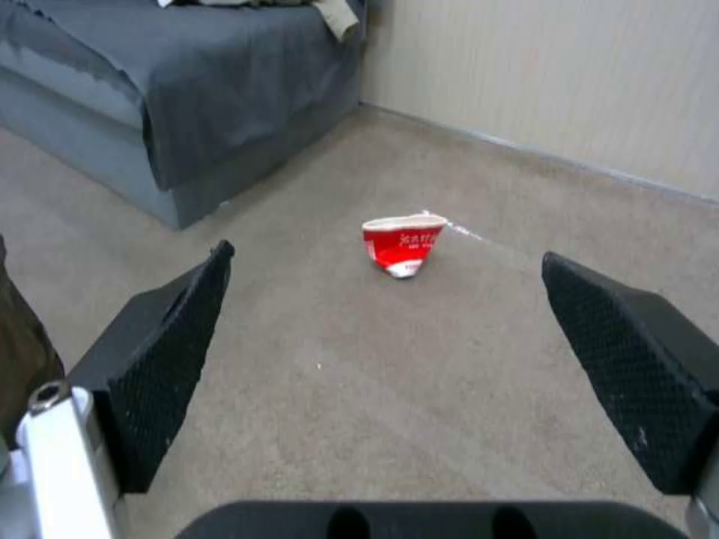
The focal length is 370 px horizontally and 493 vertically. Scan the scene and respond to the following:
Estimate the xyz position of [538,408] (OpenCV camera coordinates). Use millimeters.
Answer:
(255, 145, 521)

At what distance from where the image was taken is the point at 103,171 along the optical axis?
848 millimetres

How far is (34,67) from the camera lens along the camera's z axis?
780 mm

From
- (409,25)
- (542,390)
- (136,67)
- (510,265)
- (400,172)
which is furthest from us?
(409,25)

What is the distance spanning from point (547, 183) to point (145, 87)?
922 millimetres

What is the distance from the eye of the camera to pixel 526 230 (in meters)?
0.812

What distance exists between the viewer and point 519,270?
72.2cm

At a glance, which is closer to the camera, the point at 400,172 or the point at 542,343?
the point at 542,343

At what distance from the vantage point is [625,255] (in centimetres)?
76.3

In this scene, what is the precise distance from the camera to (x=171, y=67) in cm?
62.2

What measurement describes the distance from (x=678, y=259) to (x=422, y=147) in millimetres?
636

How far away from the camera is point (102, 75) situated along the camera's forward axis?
25.44 inches

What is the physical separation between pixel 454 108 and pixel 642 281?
2.066ft

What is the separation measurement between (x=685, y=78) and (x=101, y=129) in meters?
1.318

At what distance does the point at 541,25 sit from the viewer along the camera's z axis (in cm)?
93.8

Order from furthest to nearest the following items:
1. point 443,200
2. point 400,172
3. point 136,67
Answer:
1. point 400,172
2. point 443,200
3. point 136,67

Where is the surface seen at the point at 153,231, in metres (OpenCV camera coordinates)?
(-0.446, -0.067, 0.783)

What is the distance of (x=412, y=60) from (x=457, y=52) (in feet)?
0.474

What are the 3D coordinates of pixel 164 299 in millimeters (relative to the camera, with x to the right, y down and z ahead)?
(-49, 5, 92)

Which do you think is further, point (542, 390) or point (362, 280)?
point (362, 280)

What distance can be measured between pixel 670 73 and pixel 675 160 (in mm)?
163

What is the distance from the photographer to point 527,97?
1018 millimetres

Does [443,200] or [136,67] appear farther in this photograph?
[443,200]
